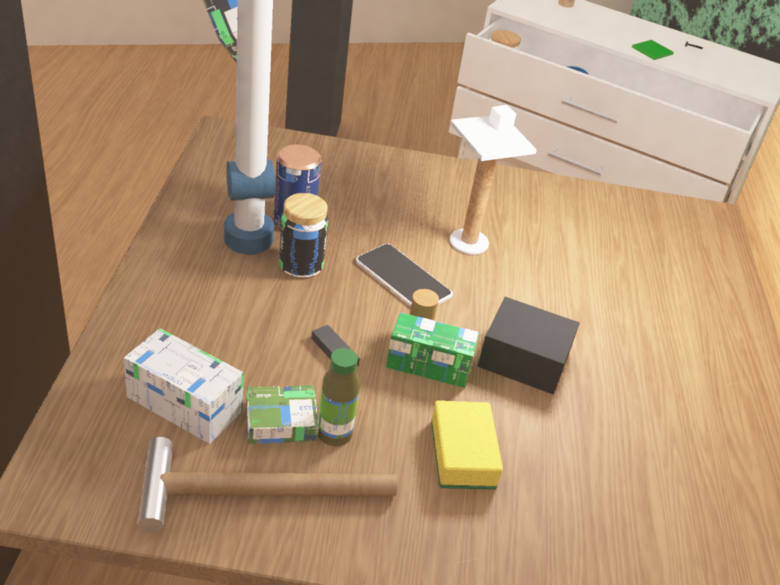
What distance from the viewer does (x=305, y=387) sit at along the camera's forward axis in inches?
44.80

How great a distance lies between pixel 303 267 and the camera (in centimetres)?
132.1

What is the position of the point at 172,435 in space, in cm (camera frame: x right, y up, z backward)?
(-25.7, -16.9, -109.2)

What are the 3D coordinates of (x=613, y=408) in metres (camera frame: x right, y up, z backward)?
(0.295, -0.152, -1.216)

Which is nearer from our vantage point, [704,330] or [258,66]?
[258,66]

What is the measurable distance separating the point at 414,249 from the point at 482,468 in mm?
455

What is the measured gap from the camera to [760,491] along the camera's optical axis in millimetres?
1138

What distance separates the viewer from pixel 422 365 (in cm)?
120.3

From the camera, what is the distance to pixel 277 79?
3.74 metres

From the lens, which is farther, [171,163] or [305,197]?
[171,163]

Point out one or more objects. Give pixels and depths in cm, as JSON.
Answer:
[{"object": "jar", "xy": [303, 235], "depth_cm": 128.3}, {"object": "phone", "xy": [400, 274], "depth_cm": 136.2}]

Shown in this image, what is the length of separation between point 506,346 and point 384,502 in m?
0.28

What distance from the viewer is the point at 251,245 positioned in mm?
1351

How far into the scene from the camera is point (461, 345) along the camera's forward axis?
1.18 m

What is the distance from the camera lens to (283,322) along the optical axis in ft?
4.15

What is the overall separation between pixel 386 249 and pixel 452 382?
282 millimetres

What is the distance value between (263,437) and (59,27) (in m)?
3.10

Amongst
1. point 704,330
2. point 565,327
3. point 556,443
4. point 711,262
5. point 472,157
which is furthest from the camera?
point 472,157
